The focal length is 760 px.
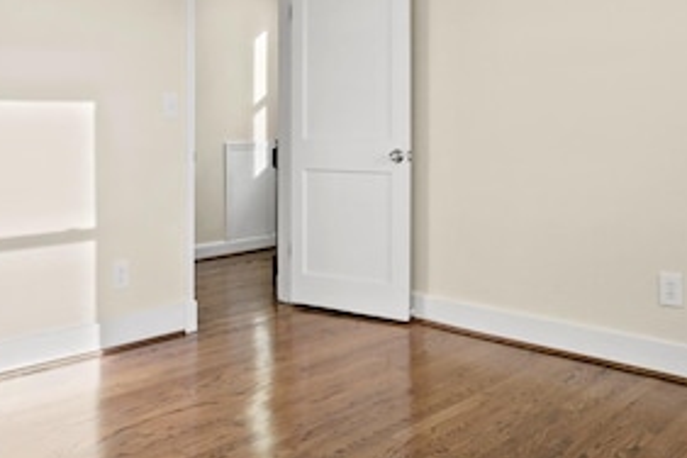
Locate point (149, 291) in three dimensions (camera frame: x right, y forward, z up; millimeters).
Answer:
(-994, 3891, -307)

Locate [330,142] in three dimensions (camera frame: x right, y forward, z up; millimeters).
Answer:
(-86, 4478, 520)

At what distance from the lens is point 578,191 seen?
3722mm

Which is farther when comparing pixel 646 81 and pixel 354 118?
pixel 354 118

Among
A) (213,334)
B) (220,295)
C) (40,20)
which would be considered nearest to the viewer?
(40,20)

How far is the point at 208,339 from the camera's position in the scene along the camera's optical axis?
13.0 ft

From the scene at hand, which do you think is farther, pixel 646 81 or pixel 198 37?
pixel 198 37

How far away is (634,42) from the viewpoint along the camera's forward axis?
3.46 meters

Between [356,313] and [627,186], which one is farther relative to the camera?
[356,313]

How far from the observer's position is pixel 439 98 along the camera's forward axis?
13.7 feet

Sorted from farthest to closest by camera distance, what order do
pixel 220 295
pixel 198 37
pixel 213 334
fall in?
pixel 198 37 → pixel 220 295 → pixel 213 334

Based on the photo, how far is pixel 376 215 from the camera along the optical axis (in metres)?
4.37

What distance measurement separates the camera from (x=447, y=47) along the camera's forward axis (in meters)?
4.12

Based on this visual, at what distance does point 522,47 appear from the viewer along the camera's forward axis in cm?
383

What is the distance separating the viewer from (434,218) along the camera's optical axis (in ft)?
14.0

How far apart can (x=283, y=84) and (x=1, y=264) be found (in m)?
2.07

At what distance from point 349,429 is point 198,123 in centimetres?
362

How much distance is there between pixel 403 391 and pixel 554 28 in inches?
73.3

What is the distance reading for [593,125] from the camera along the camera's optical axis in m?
3.63

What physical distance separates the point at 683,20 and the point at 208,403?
2535mm

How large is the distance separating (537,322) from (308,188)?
1501mm

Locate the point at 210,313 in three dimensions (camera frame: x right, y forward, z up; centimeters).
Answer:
(-78, 448, -47)

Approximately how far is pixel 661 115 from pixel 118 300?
265 centimetres
